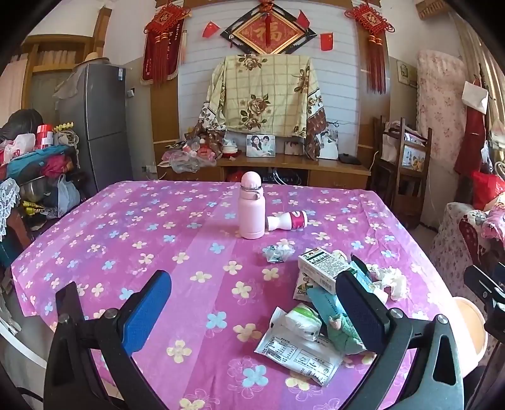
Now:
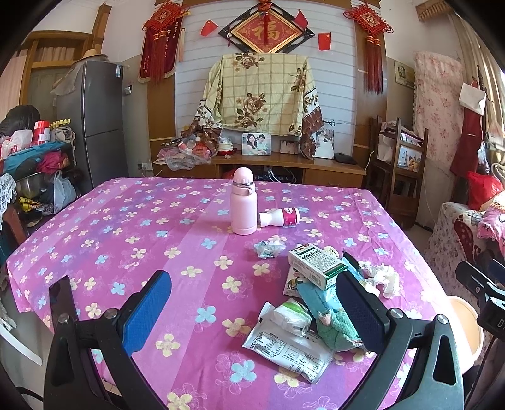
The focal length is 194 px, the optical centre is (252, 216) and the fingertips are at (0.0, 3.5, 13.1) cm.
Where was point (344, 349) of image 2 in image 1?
[353, 352]
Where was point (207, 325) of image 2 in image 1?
[218, 331]
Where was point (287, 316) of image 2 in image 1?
[298, 322]
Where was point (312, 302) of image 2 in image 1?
[322, 306]
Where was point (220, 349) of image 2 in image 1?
[232, 355]
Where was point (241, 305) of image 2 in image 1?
[251, 310]
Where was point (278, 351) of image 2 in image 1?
[289, 356]
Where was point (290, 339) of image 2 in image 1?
[301, 344]
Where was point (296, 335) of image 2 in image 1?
[307, 340]
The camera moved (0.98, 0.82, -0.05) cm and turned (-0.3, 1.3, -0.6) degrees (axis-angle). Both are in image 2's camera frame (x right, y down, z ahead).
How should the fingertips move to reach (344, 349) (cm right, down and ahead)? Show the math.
Match in image 1: (353, 352)
Lens distortion: too large to triangulate
Depth: about 19.6 cm
Right of the camera: about 12.5 cm
Down from the camera: about 18.1 cm
From the fingertips = (right, down, depth) - fingertips = (12.5, 18.1, 19.6) - (0.0, 3.5, 13.1) = (12.5, 14.6, 6.5) cm
Would the fingertips close on that exact spot? no
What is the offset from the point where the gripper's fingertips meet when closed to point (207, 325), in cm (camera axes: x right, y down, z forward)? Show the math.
Match in image 1: (218, 331)
Lens distortion: too large to triangulate
Depth: about 27.0 cm
Right of the camera: about -7.1 cm
Down from the camera: about 17.5 cm
From the fingertips = (right, down, depth) - fingertips = (-7.1, 17.5, 27.0) - (0.0, 3.5, 13.1) = (-7.1, 14.0, 13.9) cm
Would the fingertips close on that exact spot? no
